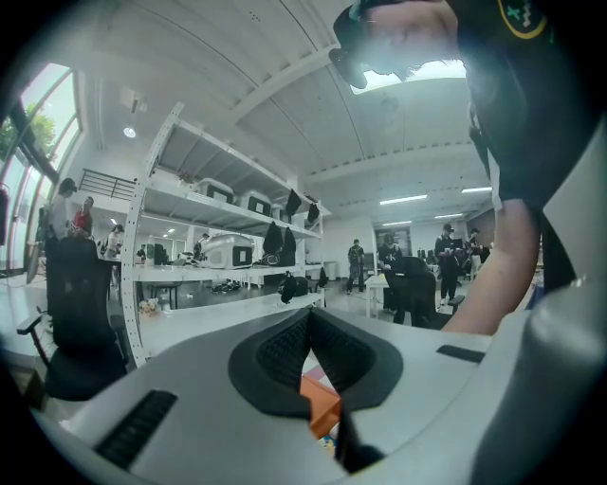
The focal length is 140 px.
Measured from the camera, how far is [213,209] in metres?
0.822

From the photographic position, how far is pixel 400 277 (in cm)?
104.4

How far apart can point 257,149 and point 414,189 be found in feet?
13.060

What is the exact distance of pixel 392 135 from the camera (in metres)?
1.719

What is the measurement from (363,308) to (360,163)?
295.3 centimetres

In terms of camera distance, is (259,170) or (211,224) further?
(211,224)

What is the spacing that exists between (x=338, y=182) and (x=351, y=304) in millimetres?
2847

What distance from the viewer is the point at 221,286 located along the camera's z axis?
128.77 inches

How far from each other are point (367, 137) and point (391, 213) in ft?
13.667

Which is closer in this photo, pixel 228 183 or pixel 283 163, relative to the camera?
pixel 228 183

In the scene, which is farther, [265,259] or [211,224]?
[265,259]

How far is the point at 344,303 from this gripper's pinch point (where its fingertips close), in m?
3.451

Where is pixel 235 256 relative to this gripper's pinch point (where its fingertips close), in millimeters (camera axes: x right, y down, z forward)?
(-506, 55, 838)

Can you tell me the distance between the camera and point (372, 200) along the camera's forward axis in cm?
410.3

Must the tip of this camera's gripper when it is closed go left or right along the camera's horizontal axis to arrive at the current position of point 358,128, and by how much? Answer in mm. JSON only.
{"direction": "right", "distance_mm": 741}

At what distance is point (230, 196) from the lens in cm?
104.1

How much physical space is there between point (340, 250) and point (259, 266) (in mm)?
4358

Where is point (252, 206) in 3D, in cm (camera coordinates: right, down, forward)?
(-44.4, -29.2, 113.0)

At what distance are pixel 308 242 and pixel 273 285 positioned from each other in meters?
2.305

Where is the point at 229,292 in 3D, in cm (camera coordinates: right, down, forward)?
(-194.0, 131.1, 328.1)

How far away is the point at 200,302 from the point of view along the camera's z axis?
7.411 feet

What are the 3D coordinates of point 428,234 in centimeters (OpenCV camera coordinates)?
(515.1, -27.7, 496.3)

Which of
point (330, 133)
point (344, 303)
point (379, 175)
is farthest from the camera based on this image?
point (344, 303)

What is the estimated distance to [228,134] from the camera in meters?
1.450

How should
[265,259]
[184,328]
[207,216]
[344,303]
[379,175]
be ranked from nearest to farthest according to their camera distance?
1. [184,328]
2. [207,216]
3. [265,259]
4. [379,175]
5. [344,303]

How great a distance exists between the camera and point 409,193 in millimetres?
3493

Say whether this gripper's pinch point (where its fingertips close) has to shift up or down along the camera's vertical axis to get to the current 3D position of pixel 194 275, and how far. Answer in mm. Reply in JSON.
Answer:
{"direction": "down", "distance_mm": 127}
